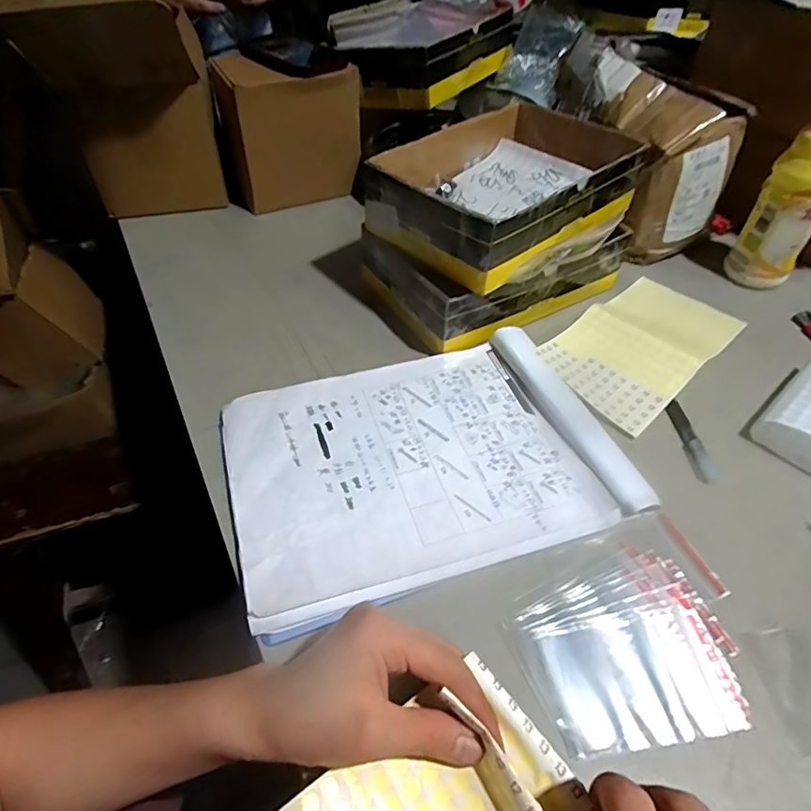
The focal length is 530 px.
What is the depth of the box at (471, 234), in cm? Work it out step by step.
Edge pixels: (388, 241), (639, 143)
True size ≈ 28.3 cm
Size in the image = sqrt((639 - 388)^2 + (241 - 143)^2) = 269 px
Distance from the camera = focal length * true size / size in the image = 530 * 28.3 / 269 = 55.8 cm
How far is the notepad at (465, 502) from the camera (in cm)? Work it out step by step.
Edge pixels: (247, 623), (647, 482)
True size ≈ 36.5 cm
Size in the image = sqrt((647 - 247)^2 + (623 - 482)^2) = 424 px
Distance from the camera = focal length * true size / size in the image = 530 * 36.5 / 424 = 45.6 cm
